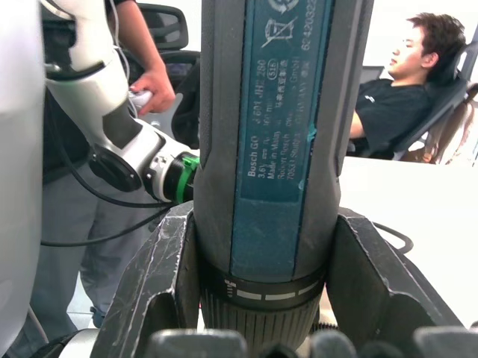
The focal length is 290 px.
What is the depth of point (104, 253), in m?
0.79
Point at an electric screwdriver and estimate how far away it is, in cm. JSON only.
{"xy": [279, 89], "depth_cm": 5.9}
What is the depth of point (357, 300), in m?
0.07
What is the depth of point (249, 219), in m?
0.07
